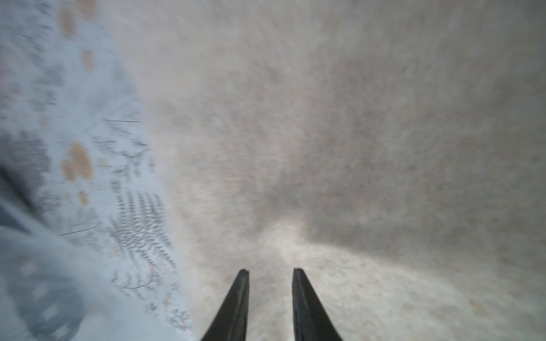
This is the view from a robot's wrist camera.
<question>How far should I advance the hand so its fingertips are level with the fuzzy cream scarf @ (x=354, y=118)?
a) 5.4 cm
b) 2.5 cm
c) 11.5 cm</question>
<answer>b</answer>
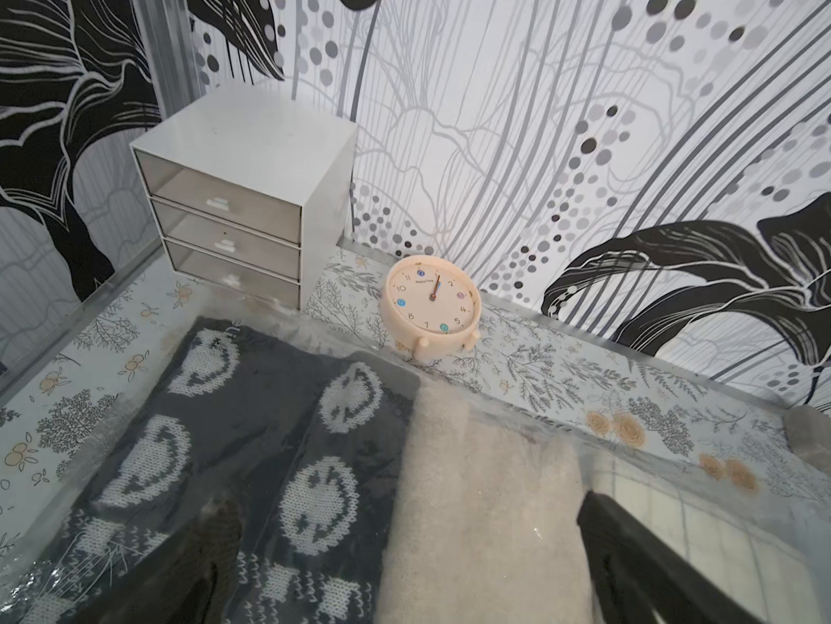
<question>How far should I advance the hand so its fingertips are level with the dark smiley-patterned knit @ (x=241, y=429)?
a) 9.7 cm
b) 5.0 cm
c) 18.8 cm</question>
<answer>c</answer>
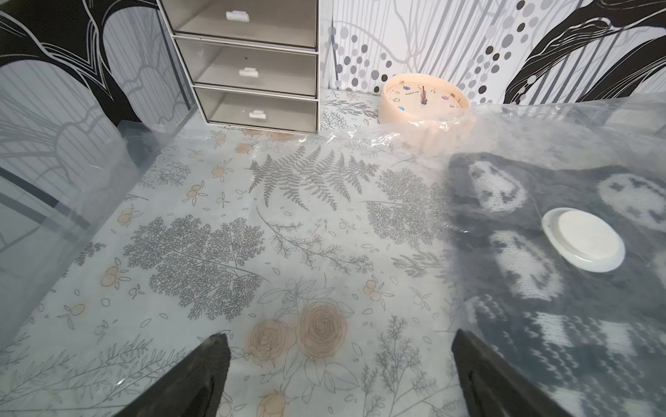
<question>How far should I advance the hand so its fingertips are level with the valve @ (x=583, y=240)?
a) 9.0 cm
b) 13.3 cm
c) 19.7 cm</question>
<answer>b</answer>
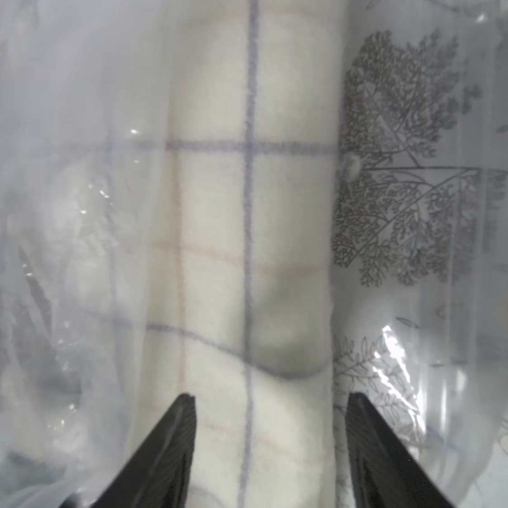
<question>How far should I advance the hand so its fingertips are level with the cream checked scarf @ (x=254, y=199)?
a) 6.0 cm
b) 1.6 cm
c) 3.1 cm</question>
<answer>c</answer>
